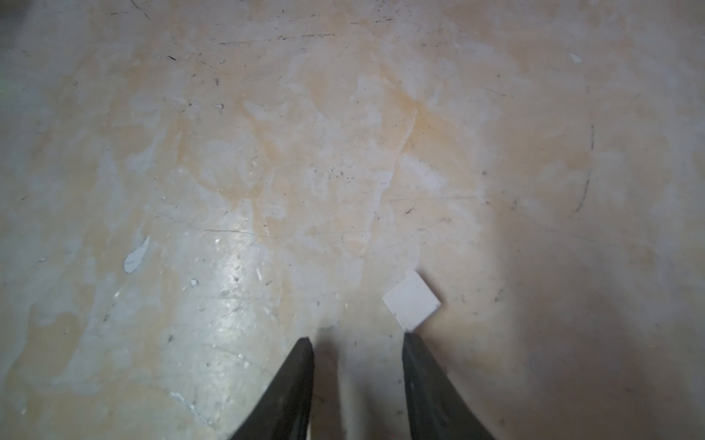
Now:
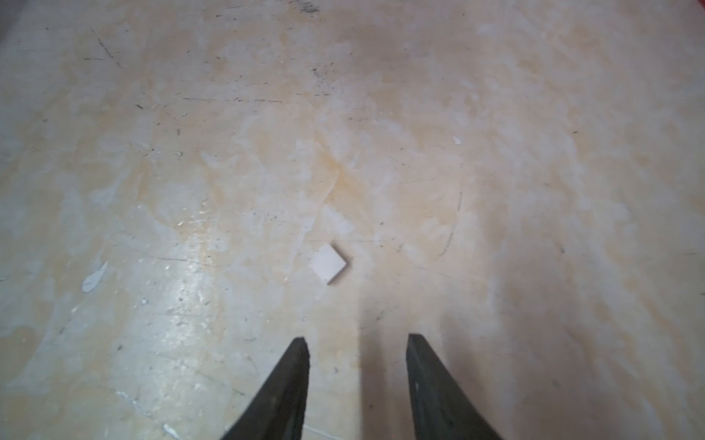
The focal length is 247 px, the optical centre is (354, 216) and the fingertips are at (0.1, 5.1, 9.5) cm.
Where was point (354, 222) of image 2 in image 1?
[445, 173]
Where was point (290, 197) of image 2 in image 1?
[359, 148]
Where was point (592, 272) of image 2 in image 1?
out of view
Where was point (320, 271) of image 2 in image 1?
[407, 238]
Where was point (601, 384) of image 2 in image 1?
out of view
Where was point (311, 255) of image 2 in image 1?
[393, 218]
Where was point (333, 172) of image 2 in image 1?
[410, 112]
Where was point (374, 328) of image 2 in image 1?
[493, 313]
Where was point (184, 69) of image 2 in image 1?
[217, 11]
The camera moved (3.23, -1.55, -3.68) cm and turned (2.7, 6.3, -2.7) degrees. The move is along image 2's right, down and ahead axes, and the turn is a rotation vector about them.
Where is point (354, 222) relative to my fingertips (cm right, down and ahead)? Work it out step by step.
Match in image 1: (445, 173)
Lens distortion: small
Corrected for the turn = (445, 173) rotated by (-2.7, -6.3, 2.7) degrees = (416, 190)
Shift in x = 416 - 354 = 62 px
Pixels from centre = 416 - 354 = 62 px
Depth = (focal length * move right - pixels from centre * move ahead) / shift = (247 * 3.23 - 62 * (-3.68)) / 62 = (797.81 - (-228.16)) / 62 = 1025.97 / 62 = 16.5 cm
Right of the camera = (x - centre x) * depth / focal length = (354 - 354) * 16.5 / 247 = 0.0 cm
Down from the camera = (y - centre y) * depth / focal length = (222 - 216) * 16.5 / 247 = 0.4 cm
From the fingertips = (right, down, depth) - fingertips = (0.0, 0.4, 16.5) - (0.1, 5.1, 9.5) = (-0.1, -4.7, 7.0) cm
Between the fingers? no
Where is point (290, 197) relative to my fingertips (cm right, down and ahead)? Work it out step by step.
Match in image 1: (359, 148)
Lens distortion: small
Corrected for the turn = (359, 148) rotated by (-2.7, -6.3, 2.7) degrees = (335, 160)
Shift in x = 335 - 290 = 45 px
Pixels from centre = 335 - 354 = -19 px
Depth = (focal length * move right - pixels from centre * move ahead) / shift = (247 * 3.23 - (-19) * (-3.68)) / 45 = (797.81 - 69.92) / 45 = 727.89 / 45 = 16.2 cm
Right of the camera = (x - centre x) * depth / focal length = (290 - 354) * 16.2 / 247 = -4.2 cm
Down from the camera = (y - centre y) * depth / focal length = (197 - 216) * 16.2 / 247 = -1.2 cm
From the fingertips = (right, down, depth) - fingertips = (-4.2, -1.2, 16.2) - (0.1, 5.1, 9.5) = (-4.3, -6.3, 6.7) cm
Between the fingers? no
